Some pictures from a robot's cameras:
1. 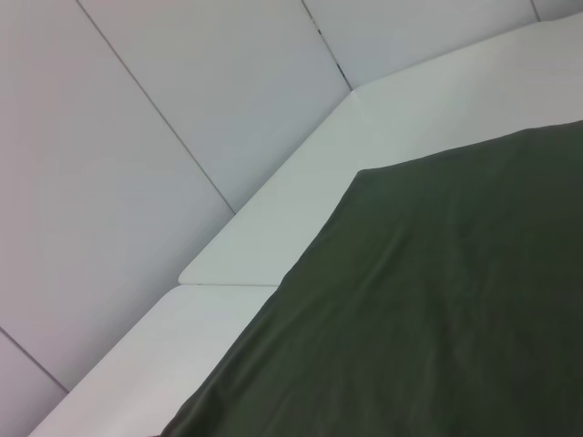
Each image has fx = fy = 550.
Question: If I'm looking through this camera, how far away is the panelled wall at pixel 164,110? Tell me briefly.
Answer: I'd say 0.902m.

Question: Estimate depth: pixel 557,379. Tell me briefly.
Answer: The depth is 0.347m.

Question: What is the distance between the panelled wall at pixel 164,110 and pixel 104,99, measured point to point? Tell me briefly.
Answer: About 0.097m, straight-line.

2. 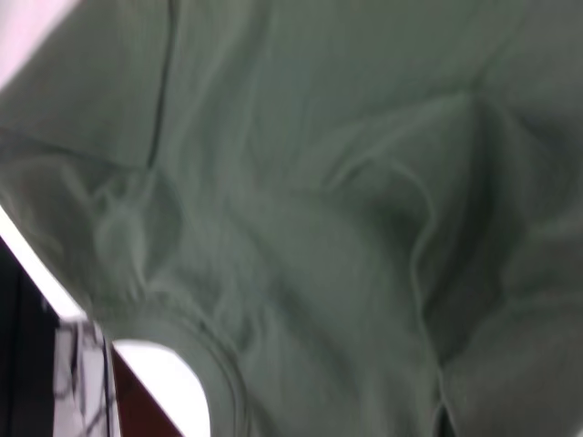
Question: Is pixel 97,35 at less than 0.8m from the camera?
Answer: Yes.

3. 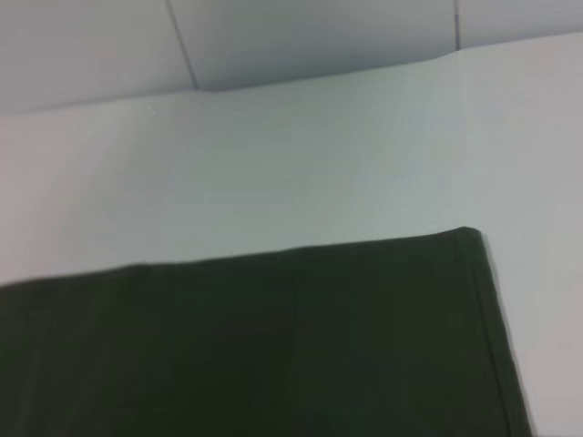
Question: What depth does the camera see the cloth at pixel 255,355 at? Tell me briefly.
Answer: It's roughly 0.370m from the lens.

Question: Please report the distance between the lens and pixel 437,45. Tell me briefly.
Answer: 0.731m.

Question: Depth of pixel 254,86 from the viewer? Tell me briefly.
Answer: The camera is 0.823m from pixel 254,86.

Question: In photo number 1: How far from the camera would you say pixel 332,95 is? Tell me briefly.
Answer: The camera is 1.119m from pixel 332,95.

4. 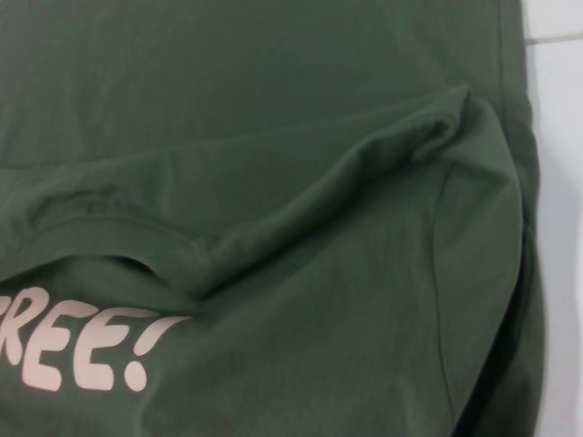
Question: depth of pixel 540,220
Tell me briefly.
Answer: It's roughly 0.240m from the lens.

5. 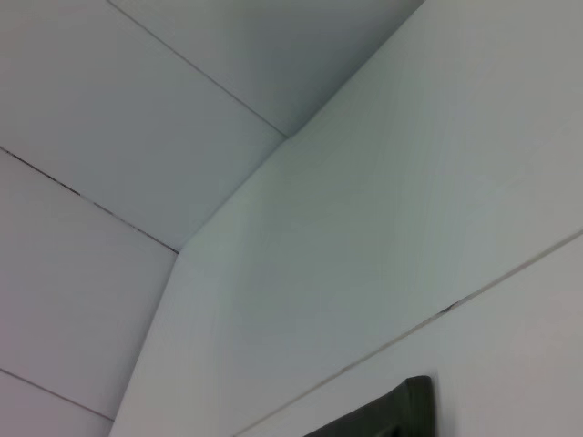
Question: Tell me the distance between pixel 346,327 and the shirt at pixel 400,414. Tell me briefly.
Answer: Straight line: 0.128m.

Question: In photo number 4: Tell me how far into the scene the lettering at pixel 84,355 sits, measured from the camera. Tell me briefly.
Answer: About 0.292m.

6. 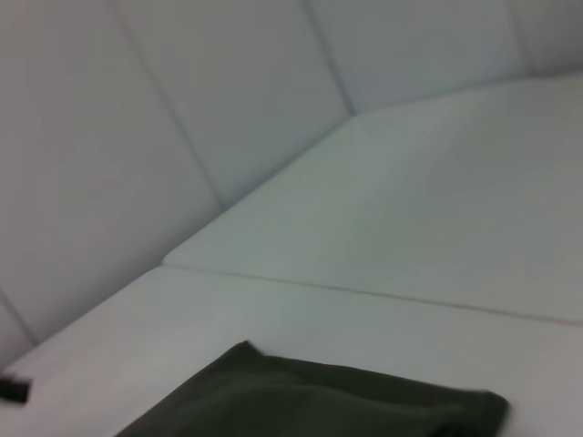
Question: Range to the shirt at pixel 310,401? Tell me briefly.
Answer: Approximately 0.442m.

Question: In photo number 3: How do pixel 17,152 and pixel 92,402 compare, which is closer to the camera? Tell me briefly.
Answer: Pixel 92,402 sits closer.

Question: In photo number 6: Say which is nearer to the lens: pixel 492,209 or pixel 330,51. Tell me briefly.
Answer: pixel 492,209

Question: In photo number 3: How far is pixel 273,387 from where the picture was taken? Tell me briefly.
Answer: Its depth is about 0.344m.

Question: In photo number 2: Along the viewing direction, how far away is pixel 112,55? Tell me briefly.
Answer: 0.480m or so.

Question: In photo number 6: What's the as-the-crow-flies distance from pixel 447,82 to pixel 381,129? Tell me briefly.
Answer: Estimated: 0.147m.

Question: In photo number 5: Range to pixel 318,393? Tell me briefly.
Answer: 0.477m or so.

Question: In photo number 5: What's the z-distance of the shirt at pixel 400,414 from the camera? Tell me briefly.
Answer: Close to 0.379m.

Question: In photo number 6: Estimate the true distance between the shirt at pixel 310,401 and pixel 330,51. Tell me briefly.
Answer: Estimated: 0.839m.

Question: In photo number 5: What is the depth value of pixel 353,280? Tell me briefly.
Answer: 0.534m from the camera.

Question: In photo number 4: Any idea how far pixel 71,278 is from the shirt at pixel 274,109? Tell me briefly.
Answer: About 0.157m, straight-line.

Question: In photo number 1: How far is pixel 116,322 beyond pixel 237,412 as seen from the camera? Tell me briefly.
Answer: Around 0.366m deeper.

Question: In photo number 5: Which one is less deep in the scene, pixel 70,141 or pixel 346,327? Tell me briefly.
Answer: Pixel 346,327 is nearer the lens.

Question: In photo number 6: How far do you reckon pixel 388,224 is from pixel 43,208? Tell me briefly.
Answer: My estimate is 0.522m.

